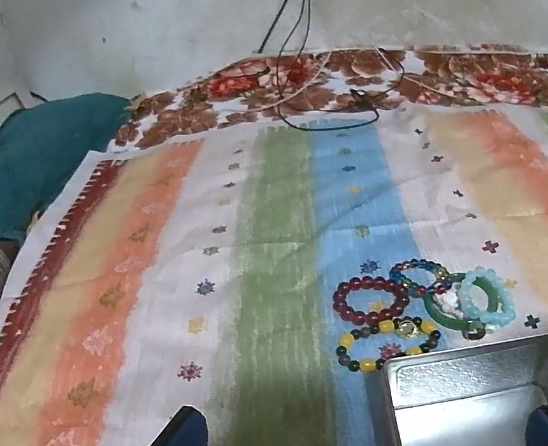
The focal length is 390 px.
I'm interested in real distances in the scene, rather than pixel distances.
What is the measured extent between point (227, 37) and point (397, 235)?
831mm

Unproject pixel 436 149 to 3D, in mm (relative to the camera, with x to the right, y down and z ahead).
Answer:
(265, -132, 616)

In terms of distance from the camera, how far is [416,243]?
0.432 meters

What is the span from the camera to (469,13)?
2.963 ft

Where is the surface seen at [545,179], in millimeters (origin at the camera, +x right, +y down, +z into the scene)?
(411, -87, 502)

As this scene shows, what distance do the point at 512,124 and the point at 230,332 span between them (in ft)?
2.240

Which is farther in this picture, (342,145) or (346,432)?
(342,145)

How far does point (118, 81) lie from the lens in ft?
3.536

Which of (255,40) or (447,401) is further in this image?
(255,40)

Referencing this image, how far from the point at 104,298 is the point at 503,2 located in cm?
118.2

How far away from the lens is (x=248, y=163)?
0.682 meters

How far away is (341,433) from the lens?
260 mm

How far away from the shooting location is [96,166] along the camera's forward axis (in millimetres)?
841

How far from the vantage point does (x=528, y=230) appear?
16.19 inches

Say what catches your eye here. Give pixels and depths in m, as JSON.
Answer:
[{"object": "empty tin", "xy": [488, 417], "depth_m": 0.240}]

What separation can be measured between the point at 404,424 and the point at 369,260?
0.204 metres

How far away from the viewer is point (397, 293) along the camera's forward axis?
1.234ft

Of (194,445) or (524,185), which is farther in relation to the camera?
(524,185)
